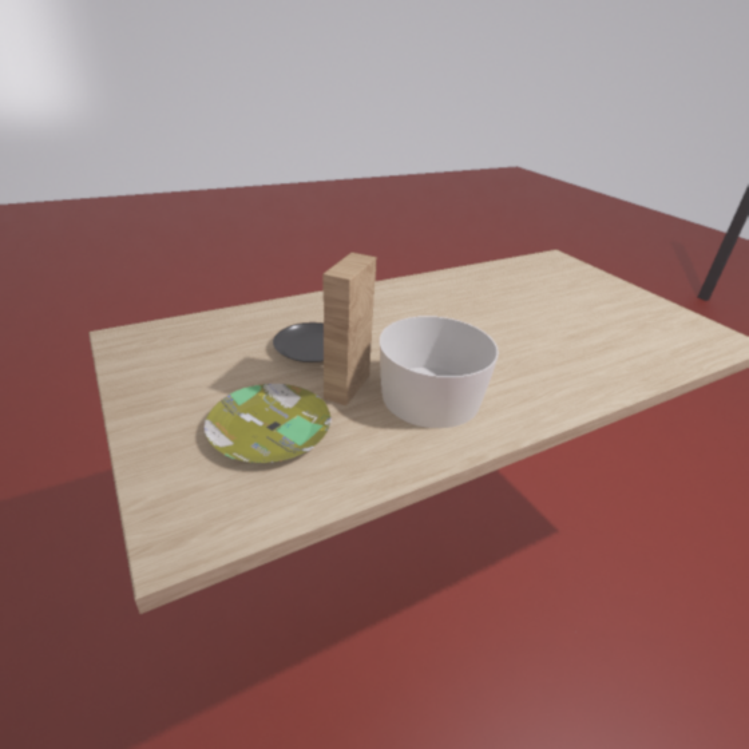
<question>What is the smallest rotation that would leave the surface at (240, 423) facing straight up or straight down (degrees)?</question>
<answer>1 deg</answer>
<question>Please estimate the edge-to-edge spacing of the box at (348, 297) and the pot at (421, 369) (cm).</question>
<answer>2.4 cm</answer>
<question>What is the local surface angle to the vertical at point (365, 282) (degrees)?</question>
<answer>0 deg</answer>
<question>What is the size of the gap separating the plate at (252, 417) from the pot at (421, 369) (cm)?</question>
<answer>9.4 cm</answer>
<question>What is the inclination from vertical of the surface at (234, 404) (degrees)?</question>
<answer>63 deg</answer>
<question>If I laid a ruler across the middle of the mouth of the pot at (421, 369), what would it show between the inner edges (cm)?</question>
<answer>18.1 cm</answer>
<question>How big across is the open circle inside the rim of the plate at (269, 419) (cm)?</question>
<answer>18.1 cm</answer>
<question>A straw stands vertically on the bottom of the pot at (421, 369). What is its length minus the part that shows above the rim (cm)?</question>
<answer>9.8 cm</answer>
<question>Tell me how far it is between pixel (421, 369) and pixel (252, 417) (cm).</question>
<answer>31.2 cm</answer>
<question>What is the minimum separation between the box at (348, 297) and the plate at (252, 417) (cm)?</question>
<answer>1.6 cm</answer>
